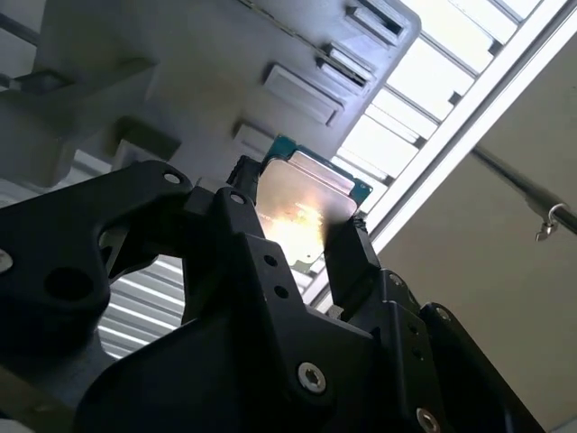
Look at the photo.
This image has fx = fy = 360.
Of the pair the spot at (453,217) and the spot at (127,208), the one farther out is the spot at (453,217).
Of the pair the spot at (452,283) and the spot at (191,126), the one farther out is the spot at (452,283).
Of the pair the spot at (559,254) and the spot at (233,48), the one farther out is the spot at (559,254).
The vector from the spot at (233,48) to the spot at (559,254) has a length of 1.627 metres.
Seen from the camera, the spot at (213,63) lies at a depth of 0.247 metres.
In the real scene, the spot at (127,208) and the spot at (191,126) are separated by 0.198 metres, point to point.
